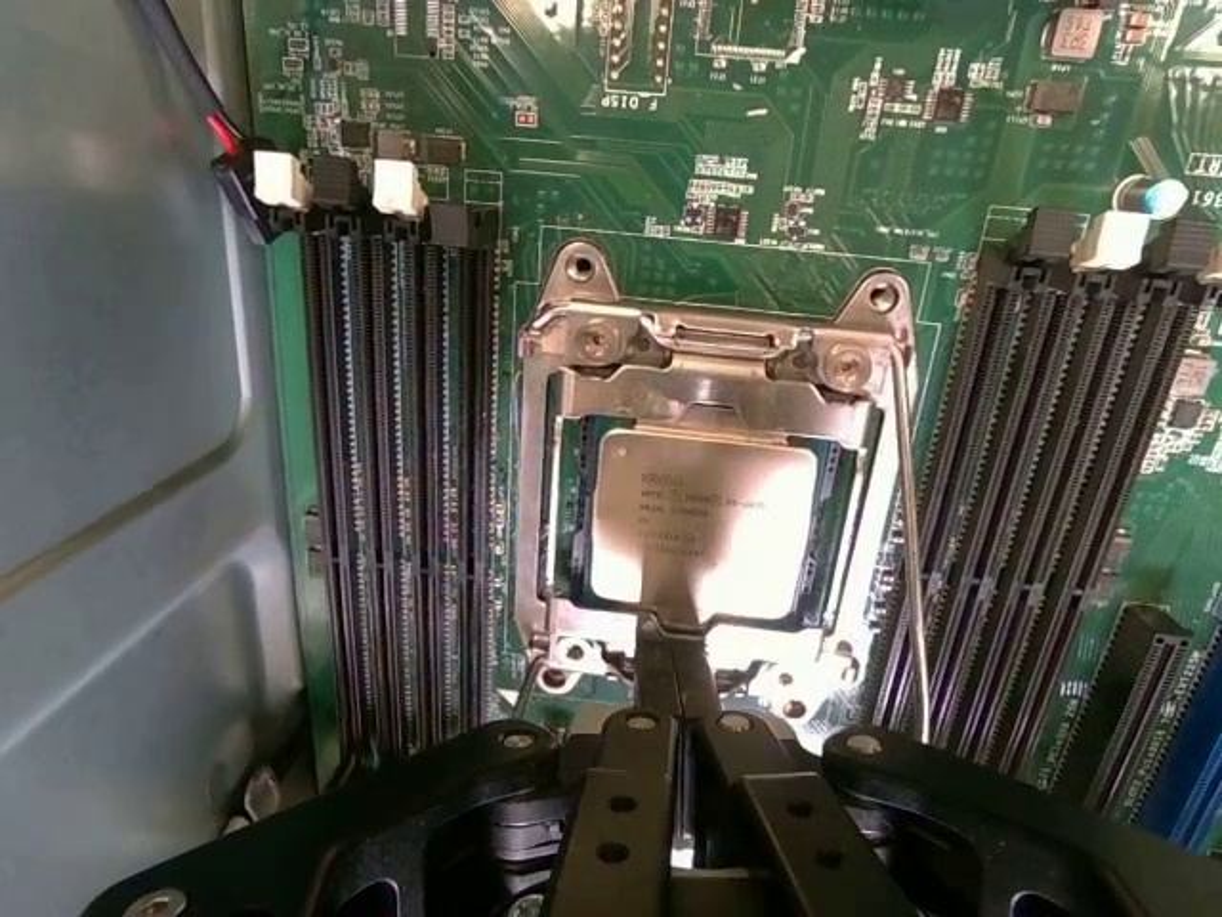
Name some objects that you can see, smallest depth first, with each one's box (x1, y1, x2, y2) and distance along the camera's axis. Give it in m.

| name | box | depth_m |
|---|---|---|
| black cable | [130, 0, 244, 141] | 0.123 |
| black RAM slot | [999, 281, 1197, 774] | 0.131 |
| green motherboard | [244, 0, 1222, 787] | 0.131 |
| black expansion slot | [874, 208, 1209, 774] | 0.140 |
| black RAM slot | [300, 233, 361, 753] | 0.141 |
| black RAM slot | [453, 250, 498, 728] | 0.143 |
| black RAM slot | [340, 227, 391, 751] | 0.144 |
| black RAM slot | [372, 229, 430, 755] | 0.145 |
| black expansion slot | [294, 204, 498, 757] | 0.146 |
| black RAM slot | [395, 241, 439, 747] | 0.146 |
| metal CPU socket | [590, 430, 819, 623] | 0.151 |
| black expansion slot | [1052, 606, 1190, 814] | 0.151 |
| black RAM slot | [420, 246, 456, 743] | 0.159 |

